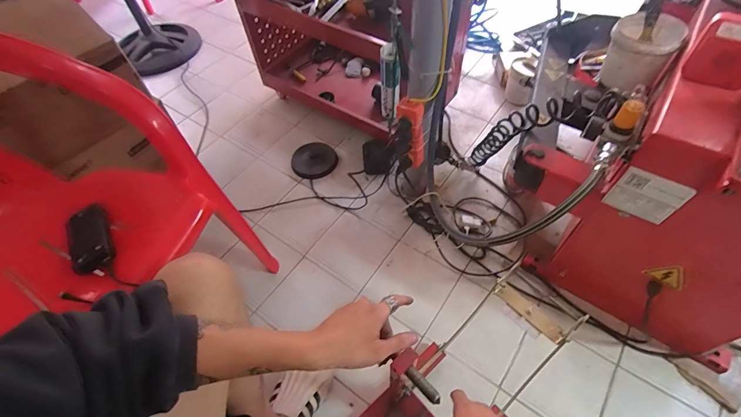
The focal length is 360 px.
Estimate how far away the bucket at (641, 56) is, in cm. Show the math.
Opposite edges: (644, 13), (621, 91)
Real size: about 17.6 cm
Size in pixels = sqrt((644 - 621)^2 + (91 - 13)^2) = 81 px
Distance = focal length * real size / size in pixels = 360 * 17.6 / 81 = 78.2 cm
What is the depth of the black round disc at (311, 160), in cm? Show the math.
Opposite edges: (290, 160), (338, 160)
Real size: about 16.7 cm
Size in pixels = 338 - 290 = 48 px
Distance = focal length * real size / size in pixels = 360 * 16.7 / 48 = 125.2 cm
